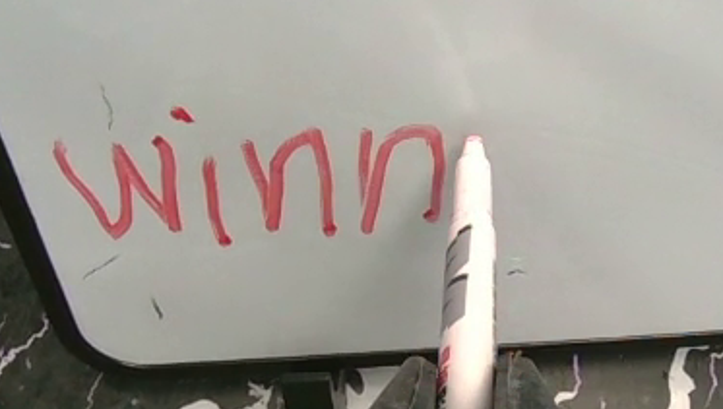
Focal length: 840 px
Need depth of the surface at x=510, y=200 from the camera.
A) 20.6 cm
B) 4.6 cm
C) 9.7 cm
A
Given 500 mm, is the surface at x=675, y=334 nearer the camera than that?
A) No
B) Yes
B
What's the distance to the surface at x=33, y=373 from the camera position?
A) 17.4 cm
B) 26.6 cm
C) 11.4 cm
B
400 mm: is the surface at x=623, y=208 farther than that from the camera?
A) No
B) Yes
A
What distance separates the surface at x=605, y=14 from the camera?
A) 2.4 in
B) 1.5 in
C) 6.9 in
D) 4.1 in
C
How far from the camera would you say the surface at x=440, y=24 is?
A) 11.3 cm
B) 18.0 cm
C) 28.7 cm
B
